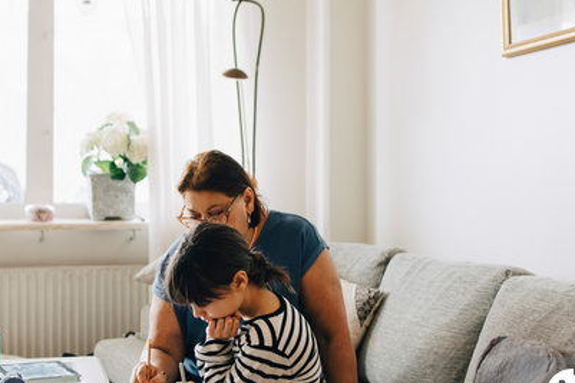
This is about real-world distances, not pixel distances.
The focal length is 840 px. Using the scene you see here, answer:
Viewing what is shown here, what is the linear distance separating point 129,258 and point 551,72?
2184 mm

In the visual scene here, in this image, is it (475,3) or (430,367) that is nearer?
(430,367)

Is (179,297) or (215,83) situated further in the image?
(215,83)

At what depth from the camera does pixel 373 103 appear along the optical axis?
3.71 m

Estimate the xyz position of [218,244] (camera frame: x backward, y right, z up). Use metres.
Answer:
(-1.77, -0.14, -0.11)

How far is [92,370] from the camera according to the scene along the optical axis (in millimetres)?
2450

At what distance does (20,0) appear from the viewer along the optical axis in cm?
385

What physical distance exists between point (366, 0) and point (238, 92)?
27.8 inches

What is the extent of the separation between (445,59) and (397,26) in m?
0.45

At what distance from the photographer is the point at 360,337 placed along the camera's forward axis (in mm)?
2761

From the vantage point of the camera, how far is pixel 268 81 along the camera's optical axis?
155 inches

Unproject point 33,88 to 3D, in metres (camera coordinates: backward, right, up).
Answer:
(-3.83, -1.15, 0.47)

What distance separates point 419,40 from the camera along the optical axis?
3.28 meters

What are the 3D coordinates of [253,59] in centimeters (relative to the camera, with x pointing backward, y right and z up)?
(-389, -16, 61)

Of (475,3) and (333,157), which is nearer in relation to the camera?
(475,3)

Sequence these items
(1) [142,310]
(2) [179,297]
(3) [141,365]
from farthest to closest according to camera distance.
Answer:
1. (1) [142,310]
2. (3) [141,365]
3. (2) [179,297]

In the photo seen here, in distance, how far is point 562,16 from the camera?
7.79 ft

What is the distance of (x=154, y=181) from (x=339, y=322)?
168 centimetres

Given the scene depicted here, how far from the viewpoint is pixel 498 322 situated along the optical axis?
7.08 ft

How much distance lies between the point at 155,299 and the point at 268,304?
567 mm

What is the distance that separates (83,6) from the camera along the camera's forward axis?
3.73 metres

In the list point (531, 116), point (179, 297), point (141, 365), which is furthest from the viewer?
point (531, 116)

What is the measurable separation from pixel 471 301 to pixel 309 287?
48 cm
